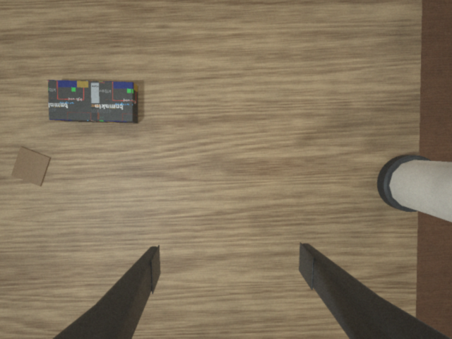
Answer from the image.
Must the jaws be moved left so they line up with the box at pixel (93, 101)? yes
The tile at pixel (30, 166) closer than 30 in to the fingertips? yes
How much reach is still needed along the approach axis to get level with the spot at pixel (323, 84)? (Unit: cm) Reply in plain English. Moving straight along its axis, the tool tip reaches the level of the spot at pixel (323, 84) after 26.9 cm.
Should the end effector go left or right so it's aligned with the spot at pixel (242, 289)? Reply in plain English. To grasp the spot at pixel (242, 289), the jaws have to slide right.
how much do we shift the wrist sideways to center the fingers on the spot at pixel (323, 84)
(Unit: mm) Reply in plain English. Taken left-right from the claw, the spot at pixel (323, 84) is located 168 mm to the right.
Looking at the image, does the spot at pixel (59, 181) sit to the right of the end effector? no
